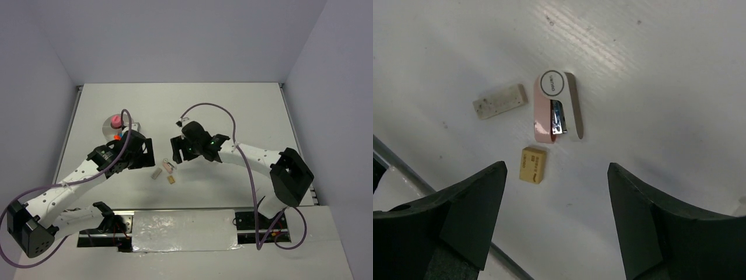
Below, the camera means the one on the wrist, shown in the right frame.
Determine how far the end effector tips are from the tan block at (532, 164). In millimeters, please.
80 millimeters.
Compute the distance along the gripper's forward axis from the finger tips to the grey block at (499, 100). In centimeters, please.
8.8 centimeters.
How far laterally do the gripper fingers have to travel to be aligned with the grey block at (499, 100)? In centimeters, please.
Left by 5.7 centimeters.
